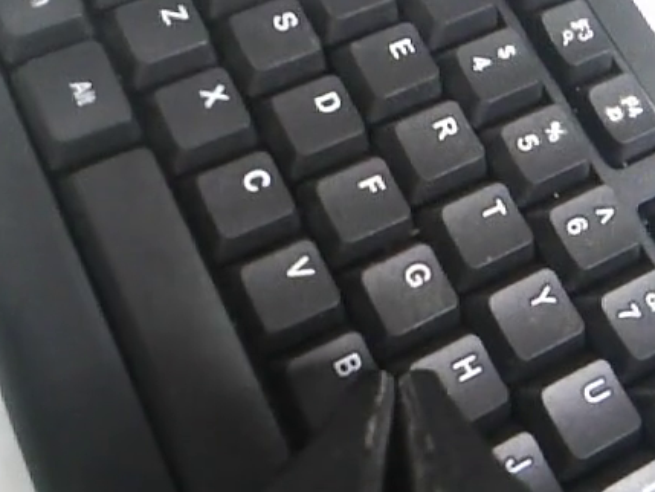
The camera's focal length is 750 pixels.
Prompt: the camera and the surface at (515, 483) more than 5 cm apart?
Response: Yes

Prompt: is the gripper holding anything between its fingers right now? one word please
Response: no

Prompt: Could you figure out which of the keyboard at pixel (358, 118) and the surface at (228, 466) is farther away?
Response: The keyboard at pixel (358, 118)

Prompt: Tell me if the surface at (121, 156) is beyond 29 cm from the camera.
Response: No

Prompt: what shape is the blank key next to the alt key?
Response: it's a long, narrow rectangle.

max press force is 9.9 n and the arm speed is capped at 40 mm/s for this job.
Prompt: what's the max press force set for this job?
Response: the max press force is 9.9 n.

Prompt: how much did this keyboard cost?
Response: i can't tell the price from the photo.

